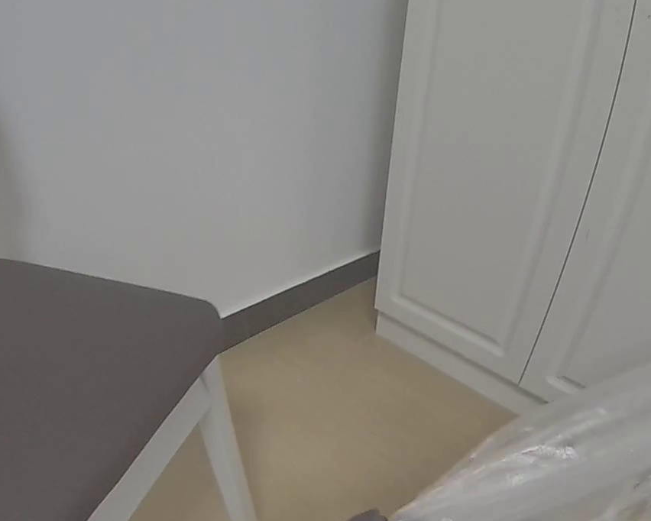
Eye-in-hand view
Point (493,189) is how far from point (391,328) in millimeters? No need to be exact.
~454 mm
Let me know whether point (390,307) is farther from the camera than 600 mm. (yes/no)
yes
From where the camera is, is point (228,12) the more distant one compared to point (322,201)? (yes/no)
no
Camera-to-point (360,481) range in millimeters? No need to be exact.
~629 mm
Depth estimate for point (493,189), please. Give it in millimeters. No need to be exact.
~664 mm
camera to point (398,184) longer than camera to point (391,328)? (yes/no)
no
